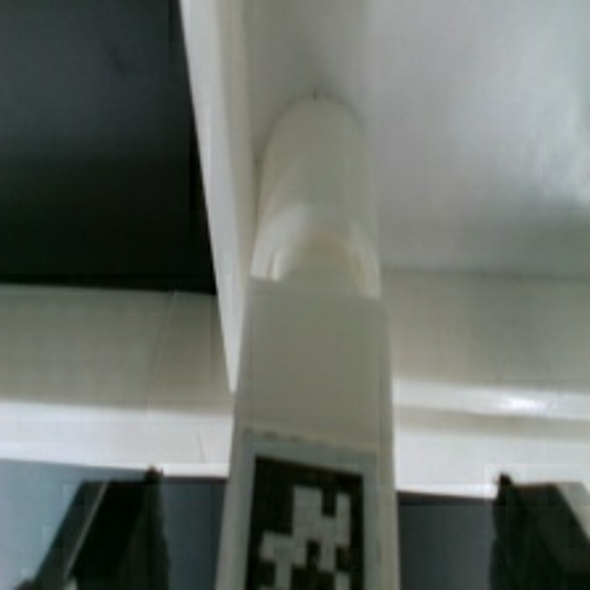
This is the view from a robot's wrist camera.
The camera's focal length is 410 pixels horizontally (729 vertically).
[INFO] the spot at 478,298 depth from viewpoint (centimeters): 13.8
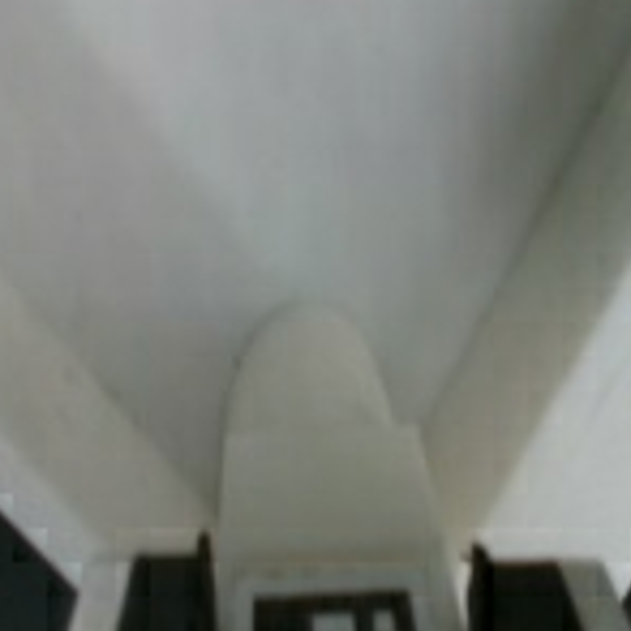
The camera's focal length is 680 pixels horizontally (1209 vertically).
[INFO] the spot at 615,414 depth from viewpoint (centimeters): 11.6
